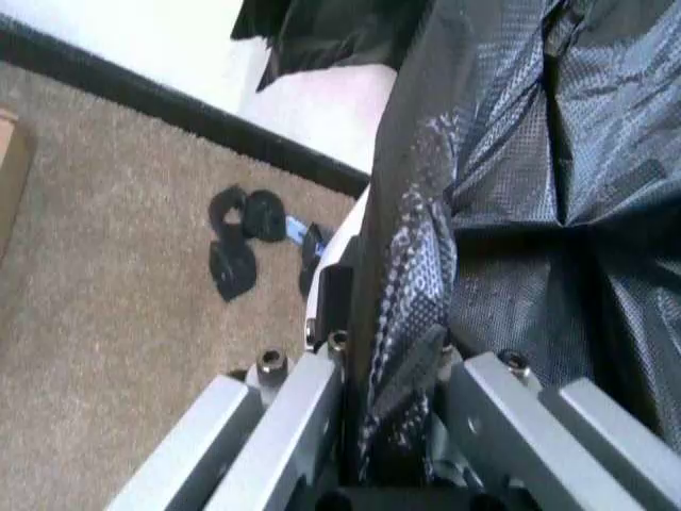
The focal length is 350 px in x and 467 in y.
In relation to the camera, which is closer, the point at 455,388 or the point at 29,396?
the point at 455,388

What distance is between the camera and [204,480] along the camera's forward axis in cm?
6.5

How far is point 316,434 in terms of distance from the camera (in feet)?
0.25

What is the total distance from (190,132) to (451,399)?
1.566 feet

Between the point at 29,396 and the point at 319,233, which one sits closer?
the point at 29,396

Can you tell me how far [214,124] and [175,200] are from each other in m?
0.09

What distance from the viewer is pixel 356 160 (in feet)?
1.74

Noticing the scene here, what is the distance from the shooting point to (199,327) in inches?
16.86

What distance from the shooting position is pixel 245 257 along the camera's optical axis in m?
0.48

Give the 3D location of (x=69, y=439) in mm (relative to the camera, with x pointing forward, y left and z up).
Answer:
(334, 263, -133)

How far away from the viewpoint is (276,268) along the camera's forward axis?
0.50m

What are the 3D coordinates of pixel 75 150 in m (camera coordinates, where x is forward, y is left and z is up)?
(0.397, 0.307, 0.093)

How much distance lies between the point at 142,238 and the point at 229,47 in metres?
0.20

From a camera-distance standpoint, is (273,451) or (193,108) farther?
(193,108)

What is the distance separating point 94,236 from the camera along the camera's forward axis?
1.279 ft

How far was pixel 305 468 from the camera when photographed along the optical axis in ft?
0.24

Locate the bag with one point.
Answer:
(410, 319)

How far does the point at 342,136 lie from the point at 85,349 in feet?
1.19
